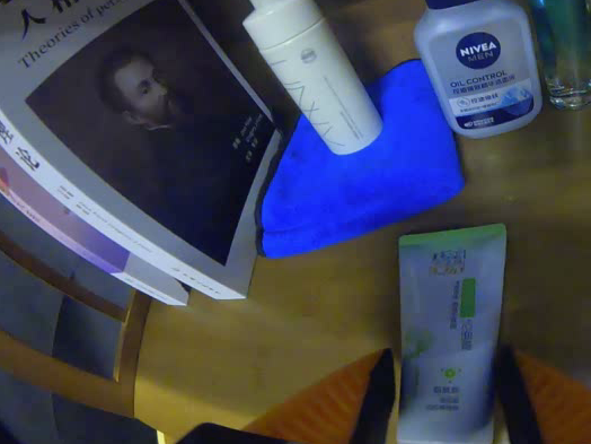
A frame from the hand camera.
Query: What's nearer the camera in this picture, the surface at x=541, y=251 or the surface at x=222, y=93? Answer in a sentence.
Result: The nearer to the camera, of the surface at x=541, y=251 and the surface at x=222, y=93, is the surface at x=541, y=251.
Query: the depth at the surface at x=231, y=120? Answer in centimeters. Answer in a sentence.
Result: Measured from the camera, the surface at x=231, y=120 is 26.4 cm away.
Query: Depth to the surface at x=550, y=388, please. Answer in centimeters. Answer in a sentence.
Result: From where the picture was taken, the surface at x=550, y=388 is about 8.7 cm away.
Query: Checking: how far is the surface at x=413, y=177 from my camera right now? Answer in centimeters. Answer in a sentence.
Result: The picture puts the surface at x=413, y=177 at a depth of 19.3 cm.
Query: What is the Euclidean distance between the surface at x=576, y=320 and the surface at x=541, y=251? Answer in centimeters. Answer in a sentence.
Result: In the real scene, the surface at x=576, y=320 and the surface at x=541, y=251 are separated by 4.4 cm, point to point.
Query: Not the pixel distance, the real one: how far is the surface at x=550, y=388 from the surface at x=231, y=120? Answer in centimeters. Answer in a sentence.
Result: The distance separating the surface at x=550, y=388 and the surface at x=231, y=120 is roughly 26.3 cm.
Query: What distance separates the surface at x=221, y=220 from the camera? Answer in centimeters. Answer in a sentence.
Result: The surface at x=221, y=220 has a depth from the camera of 24.1 cm.
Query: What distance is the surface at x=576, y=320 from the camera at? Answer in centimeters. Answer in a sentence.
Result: The camera sees the surface at x=576, y=320 at a depth of 11.8 cm.
